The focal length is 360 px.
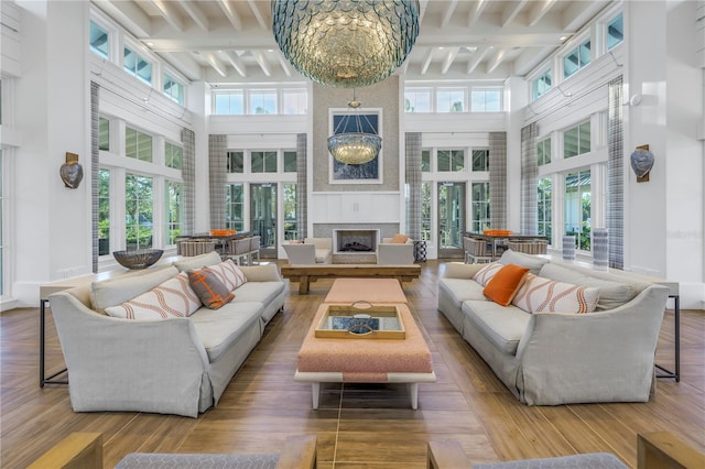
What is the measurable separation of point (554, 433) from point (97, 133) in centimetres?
701

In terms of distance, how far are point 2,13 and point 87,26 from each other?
1177 millimetres

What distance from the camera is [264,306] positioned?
11.4 ft

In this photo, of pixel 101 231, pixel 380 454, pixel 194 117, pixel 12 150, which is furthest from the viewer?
pixel 194 117

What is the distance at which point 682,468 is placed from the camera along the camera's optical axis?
87cm

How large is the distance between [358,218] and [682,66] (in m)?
6.32

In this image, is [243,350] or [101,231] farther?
[101,231]

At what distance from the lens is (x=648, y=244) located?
4.96 metres

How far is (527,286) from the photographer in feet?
9.99

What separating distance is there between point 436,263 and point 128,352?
757cm

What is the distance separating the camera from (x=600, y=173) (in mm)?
6523

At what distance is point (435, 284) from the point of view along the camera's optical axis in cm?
612

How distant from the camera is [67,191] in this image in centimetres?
502

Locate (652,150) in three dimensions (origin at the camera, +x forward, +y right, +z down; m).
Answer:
(4.83, 4.08, -1.15)

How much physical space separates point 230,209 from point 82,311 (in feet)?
26.8

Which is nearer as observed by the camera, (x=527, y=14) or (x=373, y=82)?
(x=373, y=82)

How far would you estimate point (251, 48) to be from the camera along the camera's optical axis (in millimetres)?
7141

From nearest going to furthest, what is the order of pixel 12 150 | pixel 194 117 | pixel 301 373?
pixel 301 373, pixel 12 150, pixel 194 117

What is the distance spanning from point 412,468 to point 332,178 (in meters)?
7.88

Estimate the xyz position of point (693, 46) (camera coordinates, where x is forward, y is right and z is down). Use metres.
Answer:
(4.53, 4.34, -2.39)

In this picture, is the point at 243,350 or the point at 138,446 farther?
the point at 243,350

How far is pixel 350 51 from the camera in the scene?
91.0 inches

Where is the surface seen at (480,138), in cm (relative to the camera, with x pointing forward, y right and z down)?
(948, 342, -257)
